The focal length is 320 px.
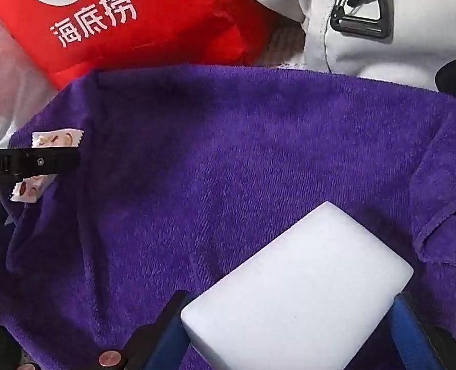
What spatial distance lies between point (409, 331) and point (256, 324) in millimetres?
48

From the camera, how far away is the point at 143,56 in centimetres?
23.7

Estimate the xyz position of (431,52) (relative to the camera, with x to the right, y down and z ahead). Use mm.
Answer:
(94, -68, 121)

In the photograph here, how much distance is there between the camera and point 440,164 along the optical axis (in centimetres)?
12.4

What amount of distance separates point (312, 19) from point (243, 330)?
16.4 cm

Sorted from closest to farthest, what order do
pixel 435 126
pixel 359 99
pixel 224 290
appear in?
1. pixel 224 290
2. pixel 435 126
3. pixel 359 99

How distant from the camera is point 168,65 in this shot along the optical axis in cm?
24.0

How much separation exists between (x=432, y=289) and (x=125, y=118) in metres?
0.242

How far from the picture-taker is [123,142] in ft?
0.784

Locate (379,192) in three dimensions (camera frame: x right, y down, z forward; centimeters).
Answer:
(7.8, 0.3, 14.9)

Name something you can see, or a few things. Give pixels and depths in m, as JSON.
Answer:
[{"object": "white sponge block", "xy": [297, 311], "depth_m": 0.095}]

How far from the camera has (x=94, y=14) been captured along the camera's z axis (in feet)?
0.682

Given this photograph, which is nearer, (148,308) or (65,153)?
(148,308)

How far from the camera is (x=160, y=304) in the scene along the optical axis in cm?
16.1

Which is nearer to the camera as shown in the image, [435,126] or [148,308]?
[435,126]

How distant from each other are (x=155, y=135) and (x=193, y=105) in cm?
3.6

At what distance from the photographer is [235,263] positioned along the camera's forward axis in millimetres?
160

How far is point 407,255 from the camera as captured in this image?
0.420 ft
